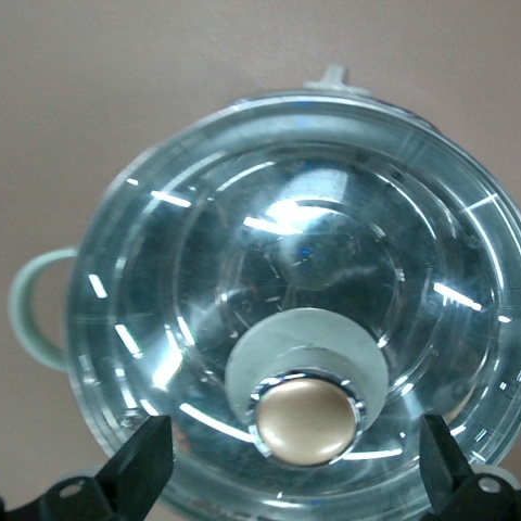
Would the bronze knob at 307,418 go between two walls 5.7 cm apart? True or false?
true
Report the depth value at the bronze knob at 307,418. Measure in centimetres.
15.0 cm
